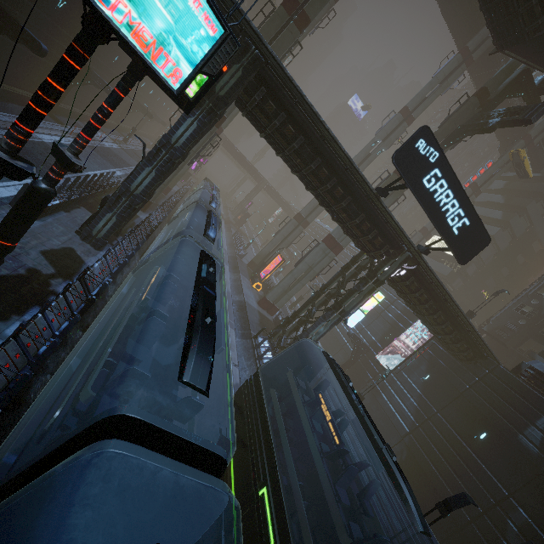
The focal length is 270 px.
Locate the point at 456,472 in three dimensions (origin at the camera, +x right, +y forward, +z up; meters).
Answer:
(12.84, 18.89, -13.90)

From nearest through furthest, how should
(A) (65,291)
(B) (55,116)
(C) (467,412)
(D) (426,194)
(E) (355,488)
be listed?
1. (A) (65,291)
2. (D) (426,194)
3. (E) (355,488)
4. (C) (467,412)
5. (B) (55,116)

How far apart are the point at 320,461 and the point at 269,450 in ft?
6.68

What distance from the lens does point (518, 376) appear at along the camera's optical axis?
20.3m

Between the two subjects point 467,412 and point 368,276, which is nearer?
point 368,276

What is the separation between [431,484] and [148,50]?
27.7m

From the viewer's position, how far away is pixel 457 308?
18.6m

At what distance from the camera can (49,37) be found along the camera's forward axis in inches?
823

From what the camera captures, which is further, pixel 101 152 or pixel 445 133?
pixel 101 152

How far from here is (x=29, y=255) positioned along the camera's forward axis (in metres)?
10.3

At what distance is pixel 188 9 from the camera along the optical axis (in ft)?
14.2

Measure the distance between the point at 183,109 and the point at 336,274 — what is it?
1559cm

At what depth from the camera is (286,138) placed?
13.3 m

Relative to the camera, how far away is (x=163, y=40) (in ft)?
14.5

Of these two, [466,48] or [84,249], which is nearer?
[84,249]

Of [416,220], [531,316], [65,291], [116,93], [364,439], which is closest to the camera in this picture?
[116,93]

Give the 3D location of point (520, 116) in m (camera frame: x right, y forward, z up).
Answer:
(17.98, 19.67, 11.28)

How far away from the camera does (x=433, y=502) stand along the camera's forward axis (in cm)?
1889

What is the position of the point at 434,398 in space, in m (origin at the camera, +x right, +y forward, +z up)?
(13.73, 22.94, -10.64)

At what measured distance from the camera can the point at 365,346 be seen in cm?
2984

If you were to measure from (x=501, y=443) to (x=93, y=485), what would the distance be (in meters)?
25.0

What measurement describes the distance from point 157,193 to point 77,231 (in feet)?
32.3

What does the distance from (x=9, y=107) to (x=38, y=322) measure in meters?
19.8
